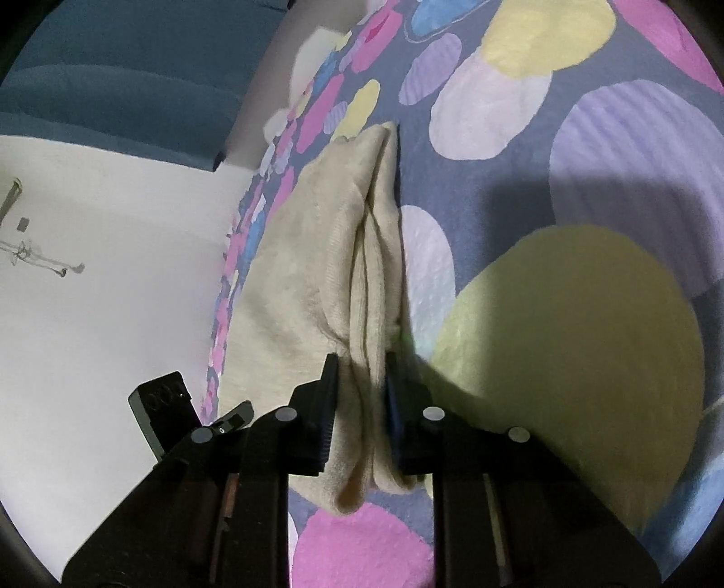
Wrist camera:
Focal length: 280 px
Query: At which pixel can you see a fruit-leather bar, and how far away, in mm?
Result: The camera can't see the fruit-leather bar from here.
